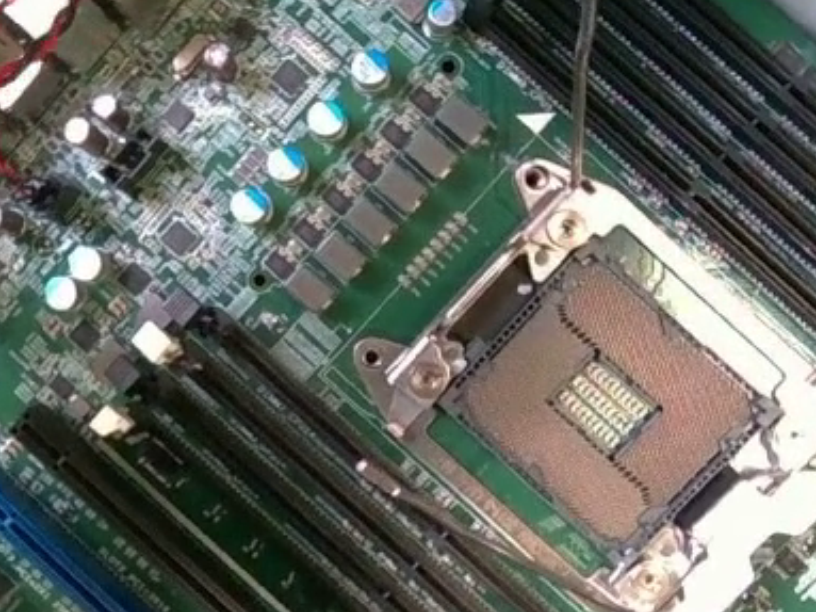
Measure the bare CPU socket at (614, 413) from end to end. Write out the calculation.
Actual size ≈ 5.8 cm
Edges: (516, 316), (693, 491)
Size in pixels = √((693 - 516)² + (491 - 316)²) = 249 px
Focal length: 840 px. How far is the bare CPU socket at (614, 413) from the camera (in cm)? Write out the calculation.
Depth = focal length · actual size / size in pixels = 840 · 5.8 / 249 = 19.6 cm
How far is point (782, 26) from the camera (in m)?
0.187
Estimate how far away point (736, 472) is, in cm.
19.4
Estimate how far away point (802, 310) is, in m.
0.187
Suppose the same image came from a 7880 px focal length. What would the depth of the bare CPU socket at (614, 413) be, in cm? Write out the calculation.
Depth = focal length · actual size / size in pixels = 7880 · 5.8 / 249 = 183.6 cm
